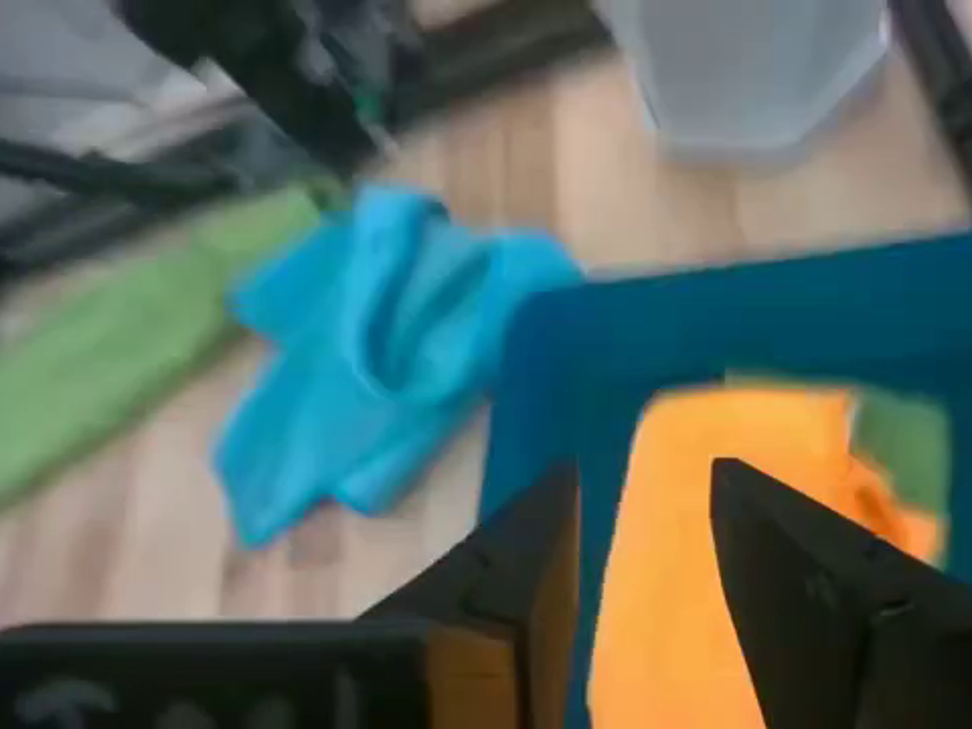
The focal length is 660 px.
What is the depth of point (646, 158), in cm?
36.4
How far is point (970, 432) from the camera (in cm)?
24.0
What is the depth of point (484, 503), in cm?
26.1
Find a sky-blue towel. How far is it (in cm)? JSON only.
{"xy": [369, 355], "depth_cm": 32.4}
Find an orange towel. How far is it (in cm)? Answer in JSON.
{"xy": [691, 547], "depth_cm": 21.1}
